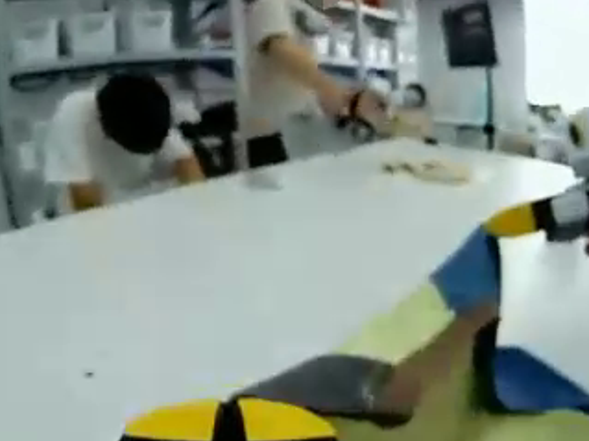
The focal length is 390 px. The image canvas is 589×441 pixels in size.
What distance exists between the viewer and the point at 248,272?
2.018 ft

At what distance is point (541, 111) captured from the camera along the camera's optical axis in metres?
3.244

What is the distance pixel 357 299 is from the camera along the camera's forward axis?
540mm

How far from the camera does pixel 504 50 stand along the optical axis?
14.794ft

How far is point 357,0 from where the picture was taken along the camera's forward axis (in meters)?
3.399

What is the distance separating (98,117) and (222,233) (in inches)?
23.08

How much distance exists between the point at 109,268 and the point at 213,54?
199.8 centimetres

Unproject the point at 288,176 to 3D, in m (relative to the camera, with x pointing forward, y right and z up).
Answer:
(1.228, -0.016, 0.138)

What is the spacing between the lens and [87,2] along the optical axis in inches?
83.55

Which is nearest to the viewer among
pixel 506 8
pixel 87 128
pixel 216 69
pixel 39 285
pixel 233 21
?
pixel 39 285

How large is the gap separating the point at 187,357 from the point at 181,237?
1.224ft

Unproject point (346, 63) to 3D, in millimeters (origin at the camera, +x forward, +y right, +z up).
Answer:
(3580, 542, 1505)

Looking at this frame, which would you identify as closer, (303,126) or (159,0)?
(303,126)

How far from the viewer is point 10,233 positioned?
735 millimetres

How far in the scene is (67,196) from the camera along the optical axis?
1.043 meters

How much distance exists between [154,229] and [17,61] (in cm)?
155.7

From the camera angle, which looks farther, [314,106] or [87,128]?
[314,106]

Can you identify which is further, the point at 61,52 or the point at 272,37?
the point at 61,52

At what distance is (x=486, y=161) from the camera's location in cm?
156.6

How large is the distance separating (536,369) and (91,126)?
1.187 meters

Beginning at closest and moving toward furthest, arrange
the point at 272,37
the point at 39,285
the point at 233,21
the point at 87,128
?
the point at 39,285 < the point at 87,128 < the point at 272,37 < the point at 233,21

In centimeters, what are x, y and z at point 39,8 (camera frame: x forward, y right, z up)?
(186.6, -157.1, 141.2)

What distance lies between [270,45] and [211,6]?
1.739m
